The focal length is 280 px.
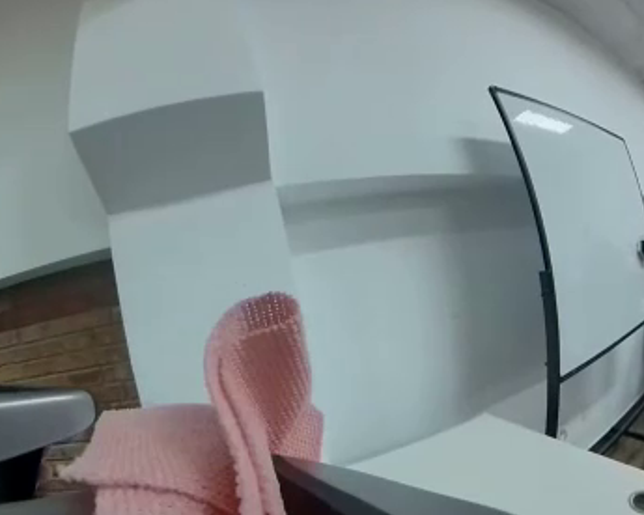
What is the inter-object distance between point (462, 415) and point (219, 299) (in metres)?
0.93

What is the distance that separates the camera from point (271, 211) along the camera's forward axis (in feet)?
2.11

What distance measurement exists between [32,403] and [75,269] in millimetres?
788

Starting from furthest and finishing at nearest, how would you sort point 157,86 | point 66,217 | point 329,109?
point 329,109, point 66,217, point 157,86

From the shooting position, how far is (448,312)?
930mm

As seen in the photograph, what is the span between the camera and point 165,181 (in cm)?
56.0

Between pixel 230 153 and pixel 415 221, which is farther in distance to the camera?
pixel 415 221

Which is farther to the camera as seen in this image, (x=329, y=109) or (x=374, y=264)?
(x=374, y=264)

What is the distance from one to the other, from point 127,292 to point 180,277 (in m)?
0.13

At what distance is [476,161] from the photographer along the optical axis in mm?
884

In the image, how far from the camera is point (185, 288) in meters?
0.56

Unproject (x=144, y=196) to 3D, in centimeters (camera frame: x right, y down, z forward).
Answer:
(-38.8, -15.1, 55.8)

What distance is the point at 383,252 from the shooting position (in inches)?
35.34

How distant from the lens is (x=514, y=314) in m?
1.02

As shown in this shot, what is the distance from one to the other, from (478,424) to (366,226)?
665 millimetres

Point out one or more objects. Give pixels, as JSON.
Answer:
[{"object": "whiteboard", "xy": [581, 237]}]

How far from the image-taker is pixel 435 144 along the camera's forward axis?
2.777 feet

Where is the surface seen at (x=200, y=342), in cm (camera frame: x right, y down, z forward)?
(-26.3, 18.1, 55.2)
